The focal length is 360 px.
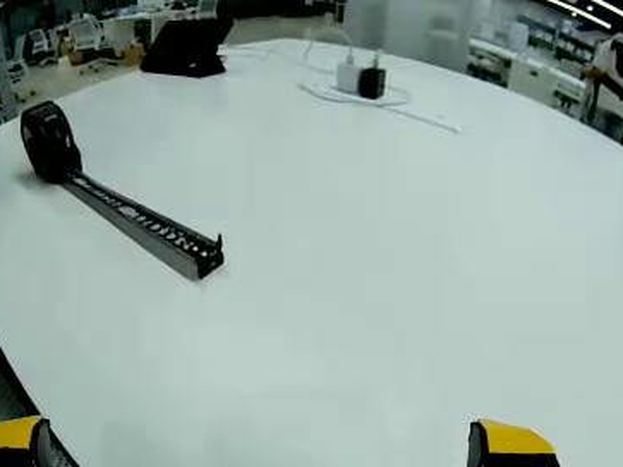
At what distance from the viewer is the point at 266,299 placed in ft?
0.713

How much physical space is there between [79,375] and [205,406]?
73 millimetres

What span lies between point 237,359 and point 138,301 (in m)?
0.076

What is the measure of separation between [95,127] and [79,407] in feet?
1.293

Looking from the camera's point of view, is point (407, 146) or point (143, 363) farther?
point (407, 146)

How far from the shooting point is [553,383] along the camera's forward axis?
18.1 cm

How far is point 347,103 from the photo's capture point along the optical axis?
51.0 cm

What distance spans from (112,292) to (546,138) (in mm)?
678

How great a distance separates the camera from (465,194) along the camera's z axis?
1.120 feet

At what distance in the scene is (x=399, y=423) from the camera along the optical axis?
0.533ft

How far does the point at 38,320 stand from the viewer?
0.583 ft

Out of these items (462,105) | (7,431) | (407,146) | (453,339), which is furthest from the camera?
(462,105)

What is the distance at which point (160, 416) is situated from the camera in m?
0.149

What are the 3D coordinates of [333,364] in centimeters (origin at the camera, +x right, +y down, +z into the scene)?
(1.3, 7.0, 18.6)

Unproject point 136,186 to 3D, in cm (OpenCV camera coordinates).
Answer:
(-15.8, -4.4, 30.1)

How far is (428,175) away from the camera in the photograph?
361 millimetres

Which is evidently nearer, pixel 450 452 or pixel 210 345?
pixel 450 452

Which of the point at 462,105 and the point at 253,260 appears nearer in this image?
the point at 253,260

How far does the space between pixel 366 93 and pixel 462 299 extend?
42.8cm

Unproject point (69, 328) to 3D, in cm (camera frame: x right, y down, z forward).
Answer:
(-14.4, 5.8, 17.8)

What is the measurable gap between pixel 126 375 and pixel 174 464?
57mm

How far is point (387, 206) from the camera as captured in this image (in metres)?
0.308

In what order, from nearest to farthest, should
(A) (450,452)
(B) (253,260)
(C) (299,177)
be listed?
1. (A) (450,452)
2. (B) (253,260)
3. (C) (299,177)
